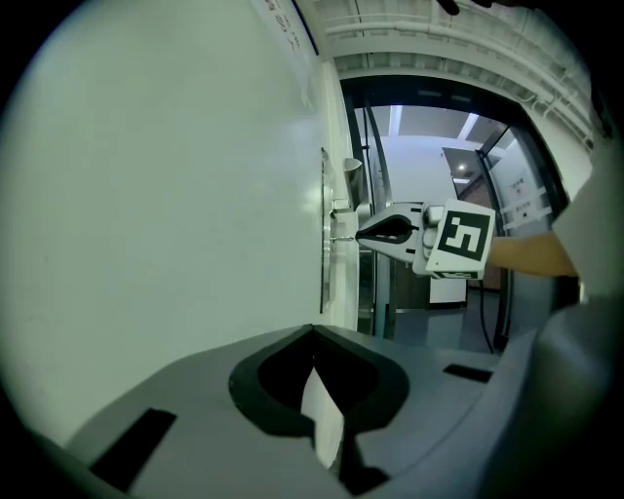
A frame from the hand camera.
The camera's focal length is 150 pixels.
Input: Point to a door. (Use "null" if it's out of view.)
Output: x=224, y=214
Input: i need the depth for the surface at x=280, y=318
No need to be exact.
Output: About 136 mm
